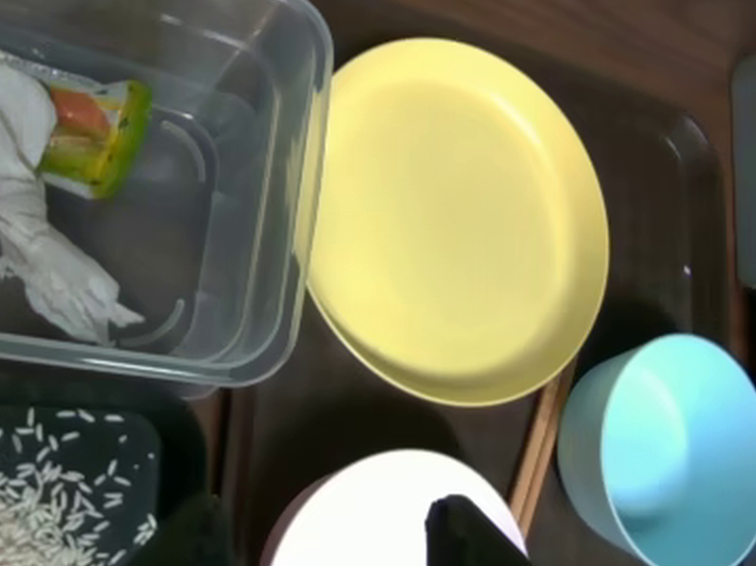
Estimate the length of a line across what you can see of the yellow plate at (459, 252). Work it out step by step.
Actual size ≈ 18.5 cm
Edges: (442, 402), (484, 52)
Size in the image = sqrt((484 - 442)^2 + (402 - 52)^2) = 353 px
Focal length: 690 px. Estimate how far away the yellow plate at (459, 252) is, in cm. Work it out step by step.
Distance = focal length * actual size / size in the image = 690 * 18.5 / 353 = 36.2 cm
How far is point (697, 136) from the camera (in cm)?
44.3
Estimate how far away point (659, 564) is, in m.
0.330
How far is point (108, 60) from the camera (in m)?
0.281
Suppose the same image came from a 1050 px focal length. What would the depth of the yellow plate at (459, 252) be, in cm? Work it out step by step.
Distance = focal length * actual size / size in the image = 1050 * 18.5 / 353 = 55.0 cm
